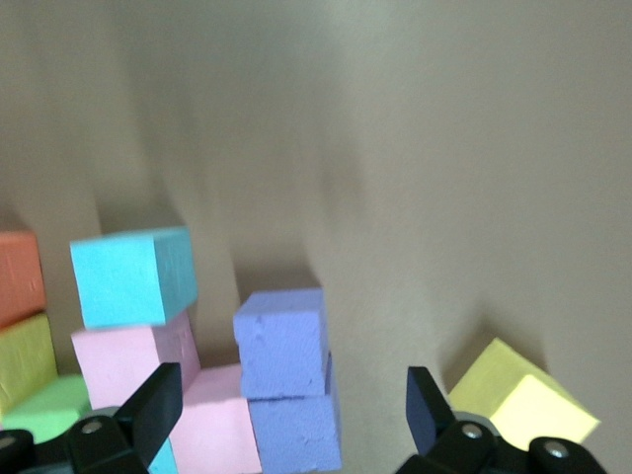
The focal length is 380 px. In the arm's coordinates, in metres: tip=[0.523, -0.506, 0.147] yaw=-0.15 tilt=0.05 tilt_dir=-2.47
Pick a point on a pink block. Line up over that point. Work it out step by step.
Pink block: pixel (117, 359)
Going straight down, the gripper lands at: (308, 319)
Error right in the picture ~ -0.136 m
Error up in the picture ~ -0.031 m
Picture right, in the arm's axes = (cos(yaw), sin(yaw)) = (cos(-0.15), sin(-0.15)) = (0.989, -0.149)
Picture up, in the arm's axes = (-sin(yaw), cos(yaw)) = (0.149, 0.989)
Move = error right * picture right + error up * picture up = -0.136 * (0.989, -0.149) + (-0.031) * (0.149, 0.989) = (-0.139, -0.010) m
New position = tip + move = (0.523, -0.506) + (-0.139, -0.010) = (0.384, -0.516) m
Distance to move = sqrt((-0.139)**2 + (-0.010)**2) = 0.139 m
Lined up to begin with (within 0.02 m)? 0.139 >= 0.02, so no
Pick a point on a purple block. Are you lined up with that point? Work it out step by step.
Purple block: pixel (279, 325)
Going straight down, the gripper lands at: (308, 319)
Error right in the picture ~ -0.019 m
Error up in the picture ~ -0.004 m
Picture right, in the arm's axes = (cos(yaw), sin(yaw)) = (cos(-0.15), sin(-0.15)) = (0.989, -0.149)
Picture up, in the arm's axes = (-sin(yaw), cos(yaw)) = (0.149, 0.989)
Move = error right * picture right + error up * picture up = -0.019 * (0.989, -0.149) + (-0.004) * (0.149, 0.989) = (-0.019, -0.001) m
New position = tip + move = (0.523, -0.506) + (-0.019, -0.001) = (0.504, -0.507) m
Distance to move = sqrt((-0.019)**2 + (-0.001)**2) = 0.019 m
Lined up (within 0.02 m)? 0.019 < 0.02, so yes
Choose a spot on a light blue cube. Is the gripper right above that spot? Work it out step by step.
Light blue cube: pixel (134, 276)
Going straight down, the gripper lands at: (308, 319)
Error right in the picture ~ -0.117 m
Error up in the picture ~ 0.029 m
Picture right, in the arm's axes = (cos(yaw), sin(yaw)) = (cos(-0.15), sin(-0.15)) = (0.989, -0.149)
Picture up, in the arm's axes = (-sin(yaw), cos(yaw)) = (0.149, 0.989)
Move = error right * picture right + error up * picture up = -0.117 * (0.989, -0.149) + 0.029 * (0.149, 0.989) = (-0.111, 0.046) m
New position = tip + move = (0.523, -0.506) + (-0.111, 0.046) = (0.412, -0.460) m
Distance to move = sqrt((-0.111)**2 + 0.046**2) = 0.120 m
Lined up (within 0.02 m)? 0.120 >= 0.02, so no
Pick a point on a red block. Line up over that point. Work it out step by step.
Red block: pixel (23, 298)
Going straight down, the gripper lands at: (308, 319)
Error right in the picture ~ -0.232 m
Error up in the picture ~ 0.003 m
Picture right, in the arm's axes = (cos(yaw), sin(yaw)) = (cos(-0.15), sin(-0.15)) = (0.989, -0.149)
Picture up, in the arm's axes = (-sin(yaw), cos(yaw)) = (0.149, 0.989)
Move = error right * picture right + error up * picture up = -0.232 * (0.989, -0.149) + 0.003 * (0.149, 0.989) = (-0.229, 0.038) m
New position = tip + move = (0.523, -0.506) + (-0.229, 0.038) = (0.294, -0.468) m
Distance to move = sqrt((-0.229)**2 + 0.038**2) = 0.232 m
Lined up to begin with (within 0.02 m)? 0.232 >= 0.02, so no
